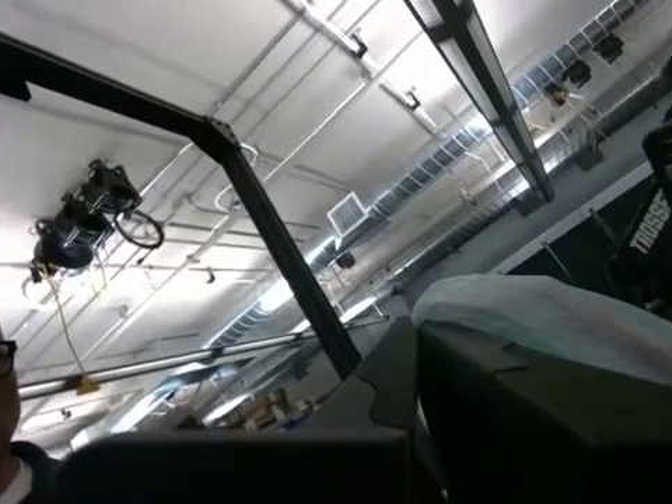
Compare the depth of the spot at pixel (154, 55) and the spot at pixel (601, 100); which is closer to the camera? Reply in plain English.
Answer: Going with the spot at pixel (154, 55).
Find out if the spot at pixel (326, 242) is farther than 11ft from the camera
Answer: yep
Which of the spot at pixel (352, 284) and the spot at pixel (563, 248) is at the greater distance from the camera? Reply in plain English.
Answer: The spot at pixel (352, 284), I'd say.
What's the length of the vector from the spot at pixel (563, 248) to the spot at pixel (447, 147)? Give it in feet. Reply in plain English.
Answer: They're about 5.3ft apart.
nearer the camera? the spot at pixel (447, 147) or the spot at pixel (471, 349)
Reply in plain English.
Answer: The spot at pixel (471, 349), I think.
